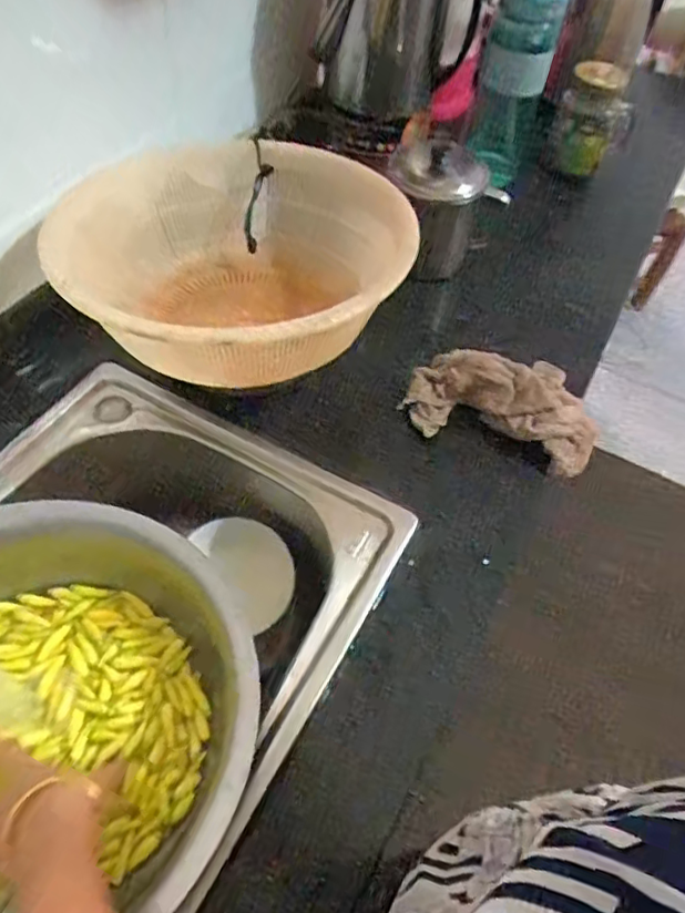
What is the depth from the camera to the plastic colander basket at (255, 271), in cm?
58.4
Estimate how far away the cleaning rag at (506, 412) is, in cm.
64.4
